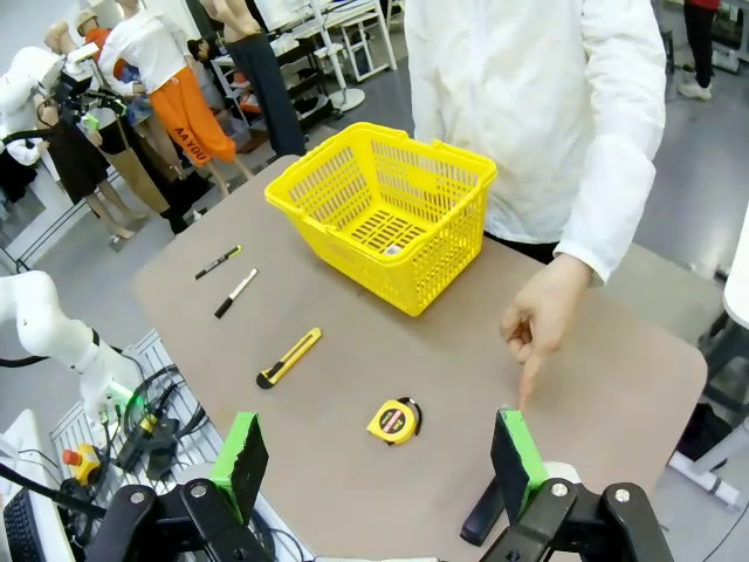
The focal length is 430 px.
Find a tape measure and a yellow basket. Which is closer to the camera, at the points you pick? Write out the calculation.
Tape measure: pixel (399, 418), depth ≈ 58.9 cm
Yellow basket: pixel (389, 207), depth ≈ 90.1 cm
Compare the depths: 58.9 < 90.1
Closer to the camera: tape measure
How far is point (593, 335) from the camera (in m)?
0.604
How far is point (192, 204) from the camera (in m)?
2.922
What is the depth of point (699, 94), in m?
2.388
